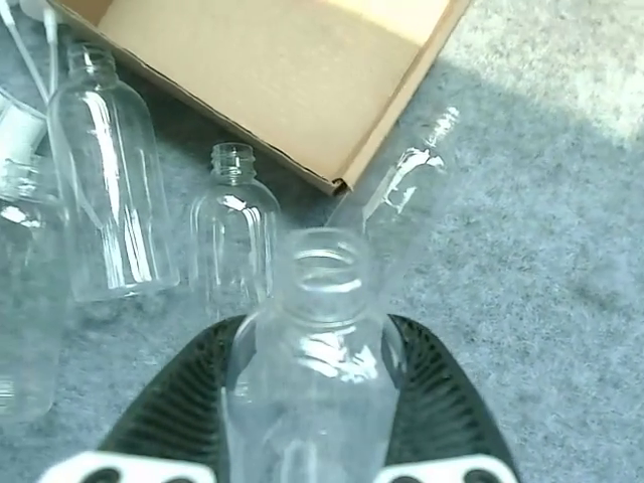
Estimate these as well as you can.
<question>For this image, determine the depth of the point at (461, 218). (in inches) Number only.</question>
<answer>9.2</answer>
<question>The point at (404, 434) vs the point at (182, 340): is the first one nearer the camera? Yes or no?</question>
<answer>Yes</answer>
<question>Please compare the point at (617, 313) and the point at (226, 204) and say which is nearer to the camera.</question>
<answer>point at (226, 204)</answer>
